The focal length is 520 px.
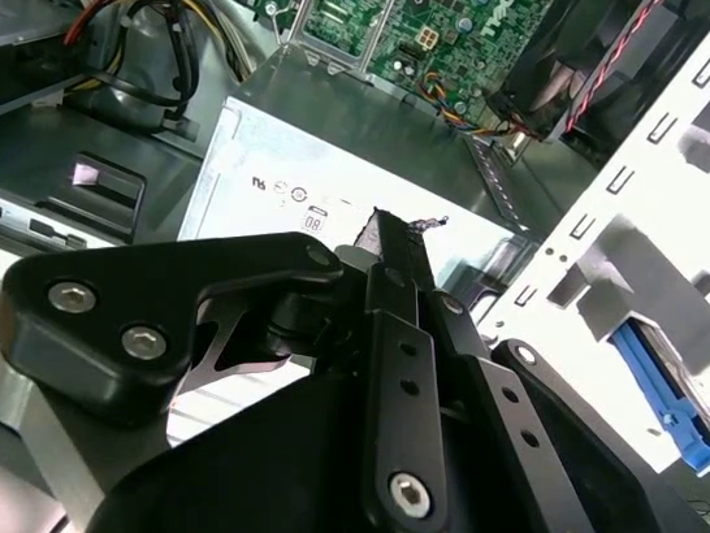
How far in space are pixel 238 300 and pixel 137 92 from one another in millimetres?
294

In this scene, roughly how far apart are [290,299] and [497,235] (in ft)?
0.454

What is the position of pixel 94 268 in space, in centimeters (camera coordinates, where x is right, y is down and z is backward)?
(-4.1, 0.0, -8.0)

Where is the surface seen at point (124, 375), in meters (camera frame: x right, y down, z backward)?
(-0.030, 0.014, -0.066)

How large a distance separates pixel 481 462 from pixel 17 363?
0.230 ft

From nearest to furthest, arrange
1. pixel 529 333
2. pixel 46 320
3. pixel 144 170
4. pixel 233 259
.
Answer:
pixel 46 320
pixel 233 259
pixel 144 170
pixel 529 333

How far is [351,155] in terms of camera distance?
0.679ft

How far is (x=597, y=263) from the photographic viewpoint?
0.402 meters

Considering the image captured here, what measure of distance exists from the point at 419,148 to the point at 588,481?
0.647 ft

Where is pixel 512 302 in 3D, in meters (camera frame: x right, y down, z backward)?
(0.068, 0.015, -0.222)

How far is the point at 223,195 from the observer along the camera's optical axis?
0.217 meters

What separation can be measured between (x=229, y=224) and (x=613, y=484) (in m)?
0.177

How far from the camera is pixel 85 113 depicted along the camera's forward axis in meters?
0.343

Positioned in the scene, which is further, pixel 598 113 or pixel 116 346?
pixel 598 113

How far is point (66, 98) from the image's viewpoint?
0.334 meters

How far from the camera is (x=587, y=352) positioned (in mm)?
455

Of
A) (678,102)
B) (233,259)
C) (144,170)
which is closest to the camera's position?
(233,259)

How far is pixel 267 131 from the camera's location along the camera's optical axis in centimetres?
20.3

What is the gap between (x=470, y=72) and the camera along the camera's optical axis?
320mm

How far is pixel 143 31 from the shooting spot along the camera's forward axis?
320mm

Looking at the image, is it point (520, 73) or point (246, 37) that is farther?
point (246, 37)

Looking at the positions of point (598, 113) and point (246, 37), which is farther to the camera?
point (246, 37)
